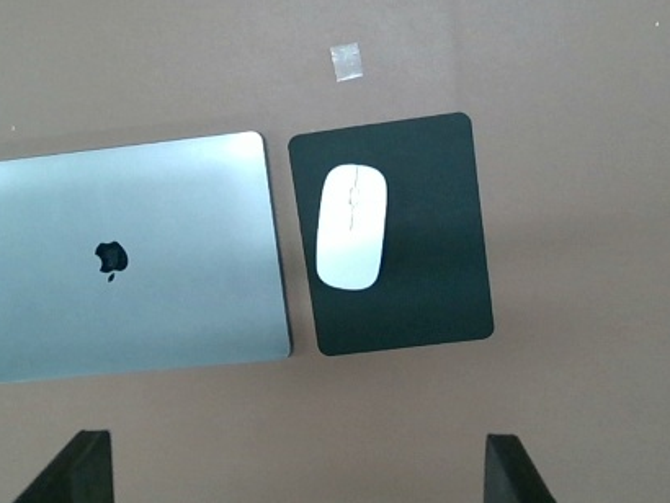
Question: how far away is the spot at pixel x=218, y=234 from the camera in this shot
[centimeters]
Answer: approximately 57.8 cm

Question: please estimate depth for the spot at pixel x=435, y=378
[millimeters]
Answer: approximately 600 mm

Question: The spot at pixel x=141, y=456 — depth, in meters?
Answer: approximately 0.639 m

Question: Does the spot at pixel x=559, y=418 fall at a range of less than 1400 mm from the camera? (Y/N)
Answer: Y

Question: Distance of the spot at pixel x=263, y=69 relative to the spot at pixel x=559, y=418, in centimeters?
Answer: approximately 42.2 cm

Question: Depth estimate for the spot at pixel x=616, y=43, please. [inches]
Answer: approximately 20.7 in

